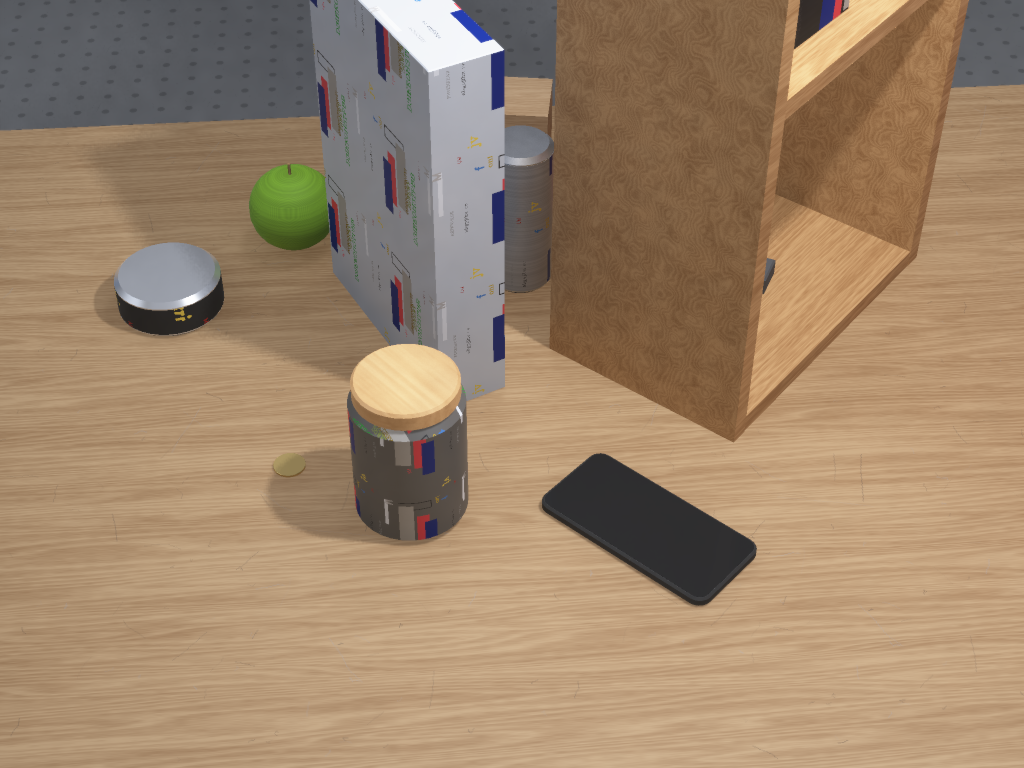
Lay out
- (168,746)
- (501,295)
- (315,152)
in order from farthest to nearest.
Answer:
(315,152)
(501,295)
(168,746)

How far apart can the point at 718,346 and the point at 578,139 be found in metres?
0.179

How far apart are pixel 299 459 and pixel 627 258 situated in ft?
0.926

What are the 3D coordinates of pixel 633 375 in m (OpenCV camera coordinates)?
(0.093, -0.007, 1.313)

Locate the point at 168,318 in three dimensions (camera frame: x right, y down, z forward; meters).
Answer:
(-0.271, -0.052, 1.353)

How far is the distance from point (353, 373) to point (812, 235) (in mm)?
477

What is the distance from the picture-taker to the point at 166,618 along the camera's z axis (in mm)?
1155

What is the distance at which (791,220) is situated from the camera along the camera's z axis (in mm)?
1460

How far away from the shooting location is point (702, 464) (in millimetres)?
1265

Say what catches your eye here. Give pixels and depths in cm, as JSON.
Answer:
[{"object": "jar", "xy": [408, 442], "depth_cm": 113.6}, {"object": "box", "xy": [417, 174], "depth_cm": 118.2}]

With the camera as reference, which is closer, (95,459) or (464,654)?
(464,654)

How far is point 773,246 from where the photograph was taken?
1.434 meters

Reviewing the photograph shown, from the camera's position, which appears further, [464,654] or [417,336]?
[417,336]

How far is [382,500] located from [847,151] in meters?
0.512

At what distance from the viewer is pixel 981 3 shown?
3057 mm

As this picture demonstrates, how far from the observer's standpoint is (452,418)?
114.8cm

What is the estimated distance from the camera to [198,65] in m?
2.900

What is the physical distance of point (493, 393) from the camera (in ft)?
4.335
